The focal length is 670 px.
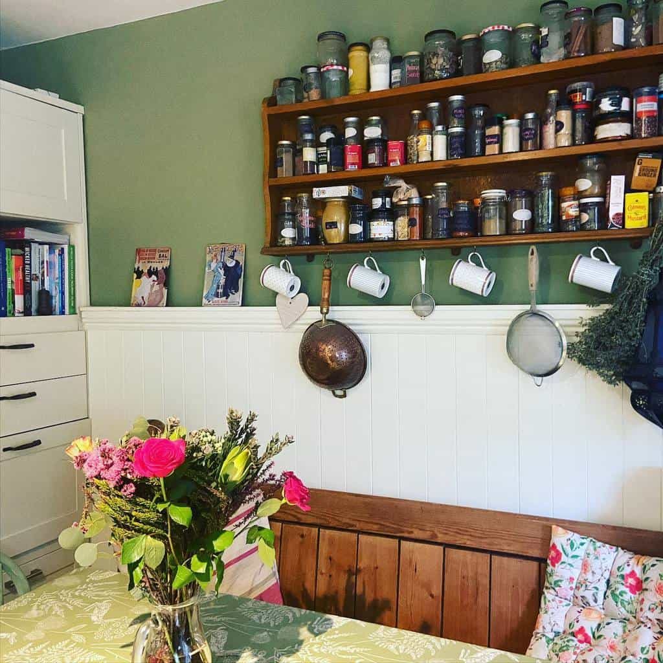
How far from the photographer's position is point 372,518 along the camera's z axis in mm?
2094

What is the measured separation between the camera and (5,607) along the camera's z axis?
155 centimetres

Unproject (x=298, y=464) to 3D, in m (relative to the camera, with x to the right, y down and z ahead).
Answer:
(-0.11, 0.45, 2.29)

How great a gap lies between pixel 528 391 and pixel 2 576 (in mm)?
1747

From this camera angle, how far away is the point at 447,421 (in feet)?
6.80

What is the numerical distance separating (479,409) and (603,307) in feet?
1.52

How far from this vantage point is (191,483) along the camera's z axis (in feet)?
3.72

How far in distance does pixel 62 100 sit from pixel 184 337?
1.06 m

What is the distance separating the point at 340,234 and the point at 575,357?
31.0 inches

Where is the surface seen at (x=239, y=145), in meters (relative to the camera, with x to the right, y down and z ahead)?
(-0.33, -0.66, 2.38)

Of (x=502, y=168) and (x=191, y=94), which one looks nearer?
(x=502, y=168)

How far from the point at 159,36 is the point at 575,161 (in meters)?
1.58

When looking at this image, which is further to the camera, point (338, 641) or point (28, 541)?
point (28, 541)

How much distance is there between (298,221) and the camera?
2.17 metres

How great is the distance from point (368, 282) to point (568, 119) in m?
0.73

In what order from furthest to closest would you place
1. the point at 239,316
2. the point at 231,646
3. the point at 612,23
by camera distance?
the point at 239,316, the point at 612,23, the point at 231,646

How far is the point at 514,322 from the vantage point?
75.0 inches

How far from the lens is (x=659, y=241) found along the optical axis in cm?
165

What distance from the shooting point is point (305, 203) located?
216cm

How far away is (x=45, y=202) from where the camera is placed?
248 centimetres

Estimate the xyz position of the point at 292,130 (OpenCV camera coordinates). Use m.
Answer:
(-0.13, -0.68, 2.26)

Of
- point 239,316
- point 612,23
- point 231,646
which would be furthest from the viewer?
point 239,316

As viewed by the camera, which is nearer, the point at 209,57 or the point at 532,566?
the point at 532,566
